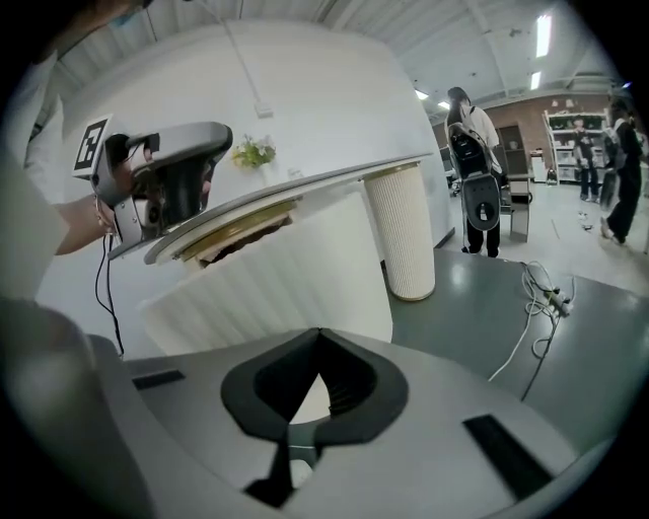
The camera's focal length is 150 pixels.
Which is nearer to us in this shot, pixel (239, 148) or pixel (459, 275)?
pixel (239, 148)
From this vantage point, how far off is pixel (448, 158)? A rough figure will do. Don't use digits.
two hundred sixty-two centimetres
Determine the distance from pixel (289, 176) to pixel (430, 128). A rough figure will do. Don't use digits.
two hundred two centimetres
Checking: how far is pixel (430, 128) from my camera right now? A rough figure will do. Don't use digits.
one hundred thirty-five centimetres
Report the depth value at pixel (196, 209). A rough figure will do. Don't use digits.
fourteen centimetres
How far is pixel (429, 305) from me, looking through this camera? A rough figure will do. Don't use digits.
seventy-two centimetres
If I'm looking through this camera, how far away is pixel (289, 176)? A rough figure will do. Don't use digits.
seventy-five centimetres
